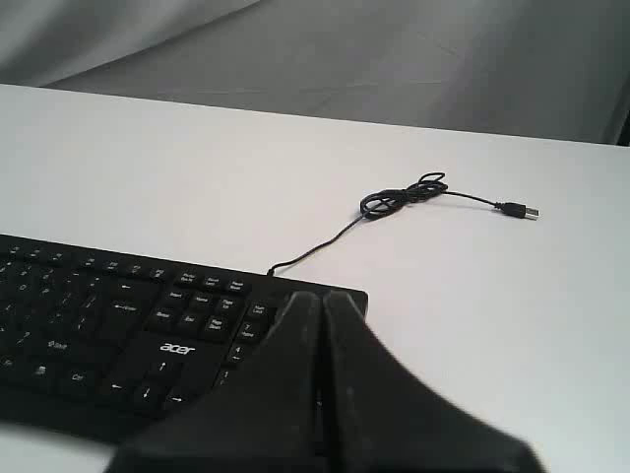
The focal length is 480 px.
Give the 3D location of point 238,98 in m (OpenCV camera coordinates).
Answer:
(-0.174, -0.273, 1.125)

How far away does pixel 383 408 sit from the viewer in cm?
6.6

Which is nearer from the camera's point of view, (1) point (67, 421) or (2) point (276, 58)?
(1) point (67, 421)

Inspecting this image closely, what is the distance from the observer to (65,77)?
3.860 feet

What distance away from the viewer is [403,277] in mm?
396

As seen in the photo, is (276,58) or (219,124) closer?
(219,124)

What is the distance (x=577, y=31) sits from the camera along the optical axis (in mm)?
910

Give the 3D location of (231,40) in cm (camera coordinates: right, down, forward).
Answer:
(-17.7, -37.8, 105.2)

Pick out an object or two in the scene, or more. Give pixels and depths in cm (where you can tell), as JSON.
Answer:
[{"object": "cable", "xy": [403, 198]}, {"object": "keyboard", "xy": [117, 314], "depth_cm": 33.0}]

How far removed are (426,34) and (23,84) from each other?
97.4 cm

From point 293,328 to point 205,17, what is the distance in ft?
3.484

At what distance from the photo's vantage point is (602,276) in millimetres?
400

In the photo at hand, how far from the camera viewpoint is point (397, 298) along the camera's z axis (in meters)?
0.376

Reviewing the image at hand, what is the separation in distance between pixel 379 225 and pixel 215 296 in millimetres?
180

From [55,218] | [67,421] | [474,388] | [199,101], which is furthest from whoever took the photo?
[199,101]

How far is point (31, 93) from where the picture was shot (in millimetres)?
742

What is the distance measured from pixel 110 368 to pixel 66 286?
0.304 ft

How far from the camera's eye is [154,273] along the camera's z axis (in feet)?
1.195
